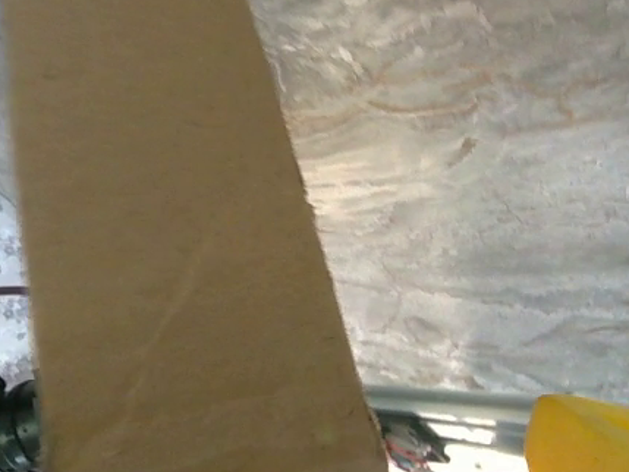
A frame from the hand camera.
* **wrist-cam TCP alignment to the cardboard near 207,418 (millimetres; positive means right and up):** (-6, +4)
* **measured depth of the cardboard near 207,418 (millimetres):** 90
